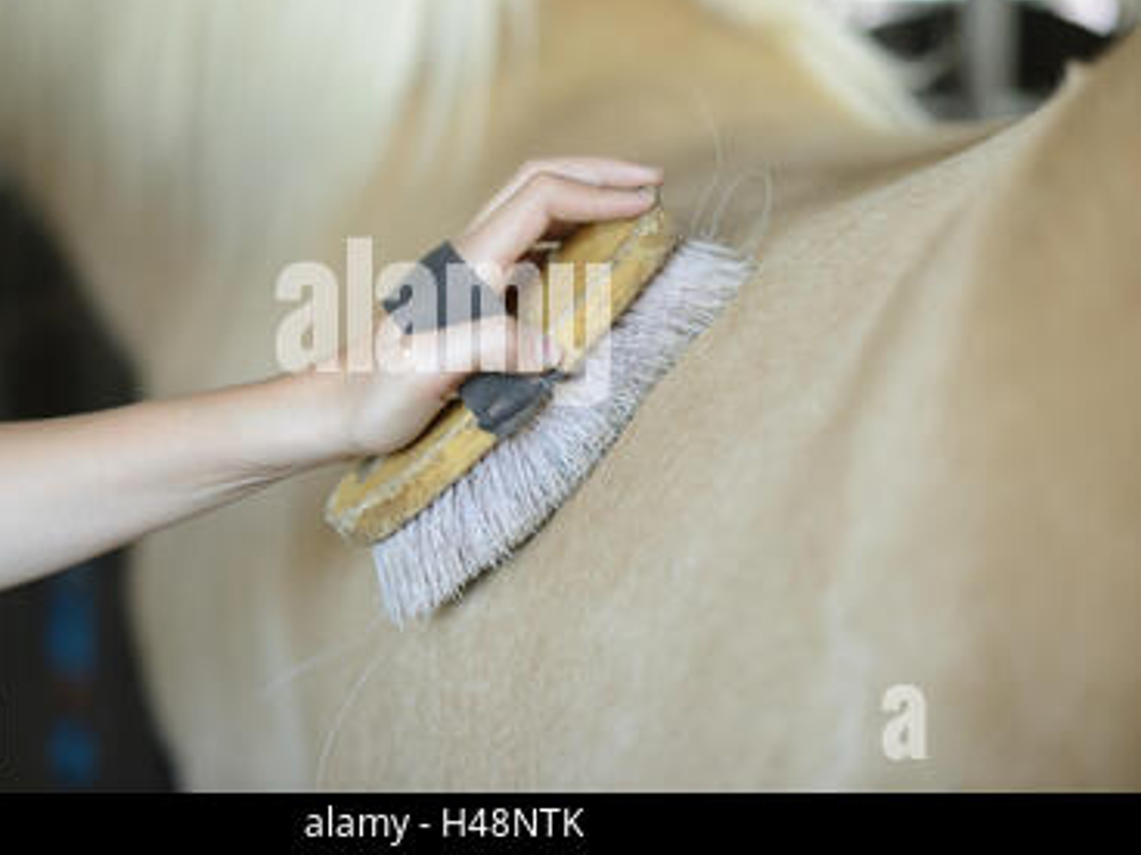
What's the depth of the grooming brush located at [534, 413] in this frame?
Options: 265 inches | 36 inches | 70 inches | 136 inches
36 inches
How much is the distance from the grooming brush located at [534, 413] to the surface at [711, 521]?
Options: 16 inches | 8 inches | 4 inches
4 inches
So is the surface at [497, 580] further from the camera than 60 inches, would you say?
Options: No | Yes
No
what is distance between the surface at [668, 333] and the surface at [497, 580]
Options: 5 inches | 3 inches
5 inches
Camera distance of the surface at [792, 460]?
Options: 21 inches | 33 inches
33 inches
Find the depth of the surface at [711, 521].
Options: 22 inches | 34 inches
34 inches
